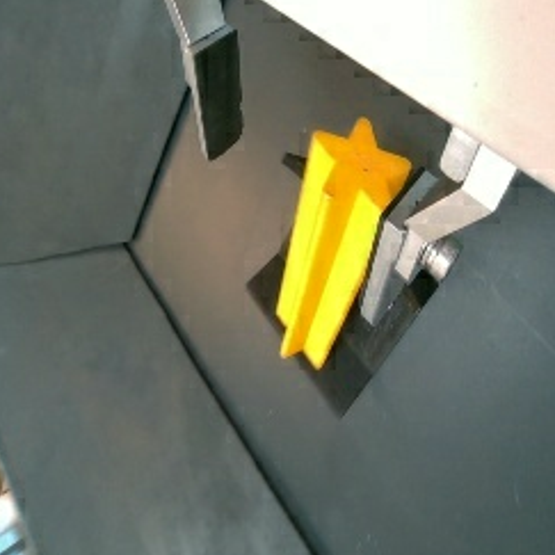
What's the spatial distance between the point at (x=14, y=325) and the point at (x=222, y=350)? Give it in centimeters. Round it. Return JSON.
Answer:
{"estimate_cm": 26}
What's the spatial distance between the point at (x=154, y=428) and the point at (x=503, y=336)? Give it in centimeters. Round it. Return JSON.
Answer:
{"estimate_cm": 34}
What's the spatial distance between the point at (x=149, y=476) and the point at (x=457, y=197)? Give it in centimeters. Round it. Return JSON.
Answer:
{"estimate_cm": 37}
I'd like to know how much farther the point at (x=149, y=476) is than the point at (x=503, y=336) from where the camera is. Give it in centimeters. Round it. Return JSON.
Answer:
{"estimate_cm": 11}
Could you estimate how far the point at (x=154, y=428) is from the camera? Give it in centimeters. Round it. Return JSON.
Answer:
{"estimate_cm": 39}
Estimate how far from the lens the point at (x=457, y=197) is. Give it in centimeters. Round it. Return JSON.
Answer:
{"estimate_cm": 10}
How far does the camera sit from the point at (x=544, y=510)? Give it in centimeters. Round it. Return JSON.
Answer:
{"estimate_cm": 25}
